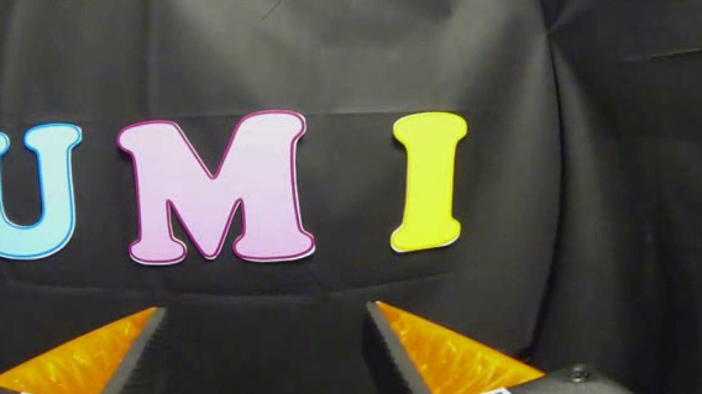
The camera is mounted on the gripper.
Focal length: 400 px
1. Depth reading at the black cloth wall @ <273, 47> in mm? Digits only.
682
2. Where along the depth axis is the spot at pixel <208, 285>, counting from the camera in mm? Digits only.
691
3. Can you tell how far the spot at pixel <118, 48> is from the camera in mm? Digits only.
616
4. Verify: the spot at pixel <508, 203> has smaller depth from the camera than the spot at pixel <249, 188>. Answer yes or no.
no
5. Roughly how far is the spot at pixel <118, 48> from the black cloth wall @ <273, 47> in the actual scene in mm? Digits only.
301
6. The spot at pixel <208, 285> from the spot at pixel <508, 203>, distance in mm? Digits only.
613
